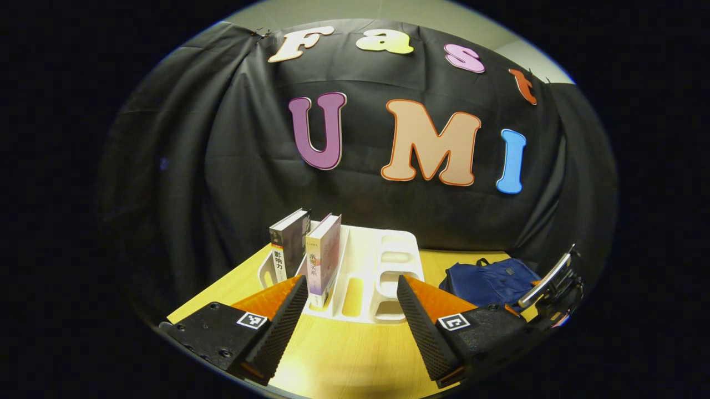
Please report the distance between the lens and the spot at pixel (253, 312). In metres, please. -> 0.072 m or so.
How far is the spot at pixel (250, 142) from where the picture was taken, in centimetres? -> It's roughly 53.6 cm from the lens.
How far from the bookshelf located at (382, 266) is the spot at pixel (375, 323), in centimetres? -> Best guess: 17.3 cm.
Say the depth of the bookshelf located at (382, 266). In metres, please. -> It's roughly 0.362 m from the lens.
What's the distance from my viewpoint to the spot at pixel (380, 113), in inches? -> That's 19.3 in.
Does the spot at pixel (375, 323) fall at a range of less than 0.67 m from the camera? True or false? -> true
